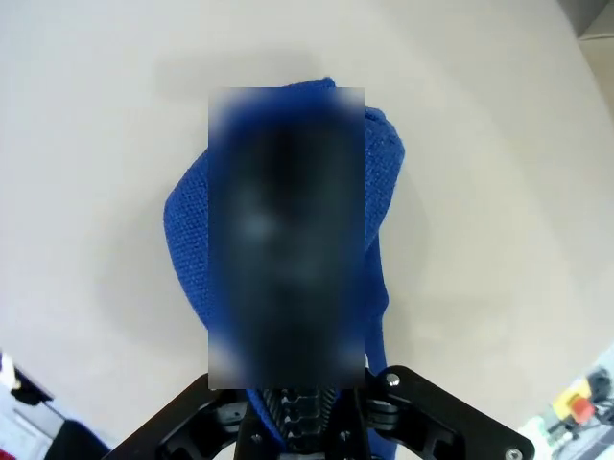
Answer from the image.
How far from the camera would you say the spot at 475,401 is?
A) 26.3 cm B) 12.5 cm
A) 26.3 cm
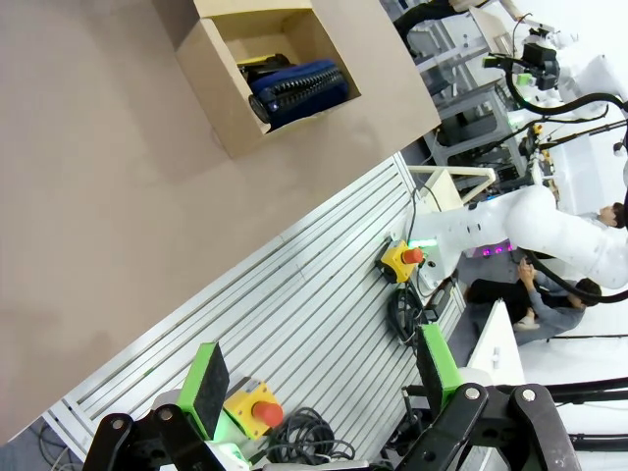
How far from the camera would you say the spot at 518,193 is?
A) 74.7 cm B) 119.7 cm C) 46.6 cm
A) 74.7 cm
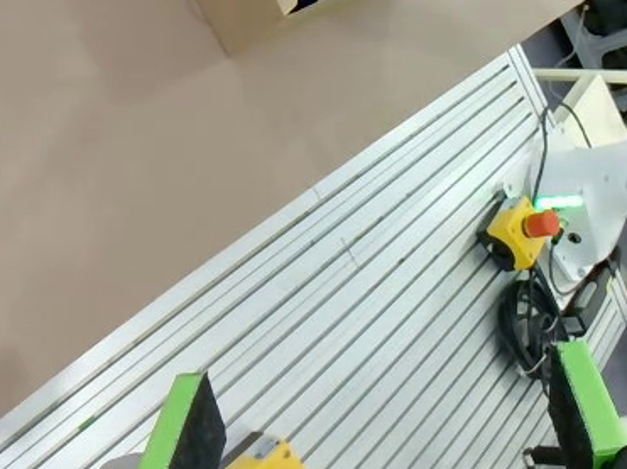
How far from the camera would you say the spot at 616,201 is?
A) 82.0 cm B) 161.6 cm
A) 82.0 cm
